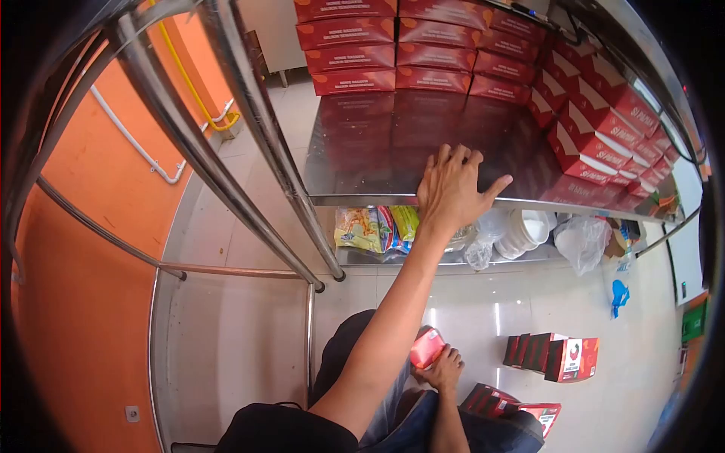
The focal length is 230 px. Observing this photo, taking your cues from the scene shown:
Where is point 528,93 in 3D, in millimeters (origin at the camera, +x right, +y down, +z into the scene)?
(419, -358, 394)

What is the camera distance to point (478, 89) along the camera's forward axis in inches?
16.37

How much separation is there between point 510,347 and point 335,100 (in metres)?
0.909

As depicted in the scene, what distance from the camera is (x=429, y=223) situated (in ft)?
0.969

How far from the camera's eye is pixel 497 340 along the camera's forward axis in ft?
2.258

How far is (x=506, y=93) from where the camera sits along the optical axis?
0.407 meters

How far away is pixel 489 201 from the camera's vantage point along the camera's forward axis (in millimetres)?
285

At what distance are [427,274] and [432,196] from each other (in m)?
0.105

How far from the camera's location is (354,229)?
0.645 metres

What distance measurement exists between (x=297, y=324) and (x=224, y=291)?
1.050 ft

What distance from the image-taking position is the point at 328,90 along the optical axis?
429mm

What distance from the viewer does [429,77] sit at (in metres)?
0.410

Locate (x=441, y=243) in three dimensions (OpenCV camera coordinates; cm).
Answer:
(10.1, 1.1, 28.6)

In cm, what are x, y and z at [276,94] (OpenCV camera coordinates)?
(-56.4, -92.0, 125.7)

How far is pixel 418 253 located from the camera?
11.52 inches
